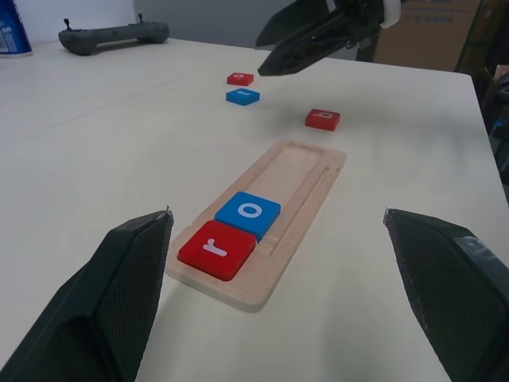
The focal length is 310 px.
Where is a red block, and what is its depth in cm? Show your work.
Position in the image: (322, 119)
Edges: (306, 117), (338, 122)
Apparent span = √((338 - 306)² + (122 - 117)²) = 32 px
Actual span ≈ 3.3 cm
Depth = focal length × actual span / apparent span = 310 × 3.3 / 32 = 32.0 cm
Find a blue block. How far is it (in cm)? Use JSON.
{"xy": [242, 95], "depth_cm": 38.4}
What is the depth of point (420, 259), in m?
0.08
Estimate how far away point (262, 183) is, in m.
0.23
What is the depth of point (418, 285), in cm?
8.3
